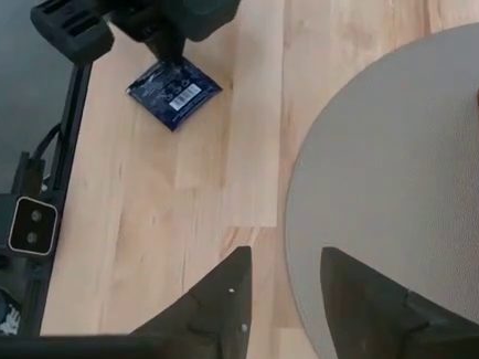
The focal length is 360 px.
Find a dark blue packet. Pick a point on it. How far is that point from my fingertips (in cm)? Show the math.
Where the fingertips would meet: at (290, 262), depth ≈ 10.9 cm
Dark blue packet: at (172, 90), depth ≈ 34.1 cm
Ahead = object depth - fingertip depth = 34.1 - 10.9 = 23.2 cm
Right of the fingertips ≈ -9.0 cm
Down from the fingertips ≈ -12.5 cm
Straight-line distance = √(ahead² + right² + down²) = √(23.2² + (-9.0)² + (-12.5)²) = 27.8 cm
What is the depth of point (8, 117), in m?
1.39
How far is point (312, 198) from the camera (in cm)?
30.1
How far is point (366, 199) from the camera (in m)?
0.30
